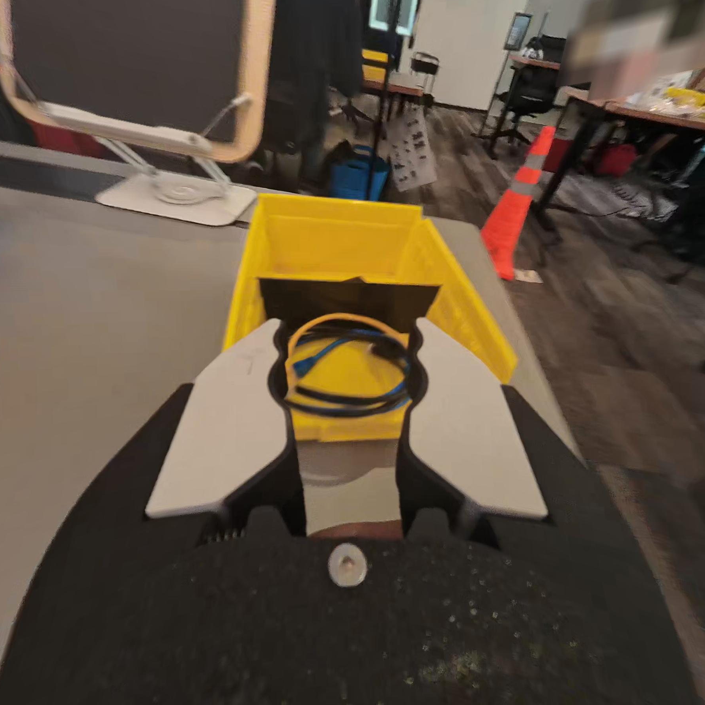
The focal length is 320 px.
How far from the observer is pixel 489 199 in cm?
268.4

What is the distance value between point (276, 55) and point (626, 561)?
1.884 m

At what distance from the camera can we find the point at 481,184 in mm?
2926

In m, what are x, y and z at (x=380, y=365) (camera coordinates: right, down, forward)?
(0.031, 0.013, 0.356)

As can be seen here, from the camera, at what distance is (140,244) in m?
0.456

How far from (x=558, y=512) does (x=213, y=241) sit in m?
0.537

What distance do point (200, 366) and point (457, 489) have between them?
317 mm

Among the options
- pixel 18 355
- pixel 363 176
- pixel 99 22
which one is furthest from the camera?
pixel 363 176

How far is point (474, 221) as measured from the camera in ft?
7.653

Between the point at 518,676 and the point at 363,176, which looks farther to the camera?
the point at 363,176

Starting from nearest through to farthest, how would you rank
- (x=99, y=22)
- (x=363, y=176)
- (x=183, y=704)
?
(x=183, y=704) < (x=99, y=22) < (x=363, y=176)

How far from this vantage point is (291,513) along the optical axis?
0.796 ft

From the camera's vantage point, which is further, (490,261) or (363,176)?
(363,176)

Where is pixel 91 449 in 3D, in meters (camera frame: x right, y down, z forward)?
(-0.211, 0.077, 0.258)

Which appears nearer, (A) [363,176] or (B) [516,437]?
(B) [516,437]

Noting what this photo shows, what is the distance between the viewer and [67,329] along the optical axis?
0.335m

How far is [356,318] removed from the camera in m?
0.353

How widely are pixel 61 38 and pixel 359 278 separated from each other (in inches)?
18.59

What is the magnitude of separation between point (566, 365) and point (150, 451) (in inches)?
65.43

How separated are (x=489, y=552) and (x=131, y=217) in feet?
2.095

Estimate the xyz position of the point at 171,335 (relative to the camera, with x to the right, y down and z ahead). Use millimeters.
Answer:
(-199, -20, 348)

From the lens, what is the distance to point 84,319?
13.65 inches

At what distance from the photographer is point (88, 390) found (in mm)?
292
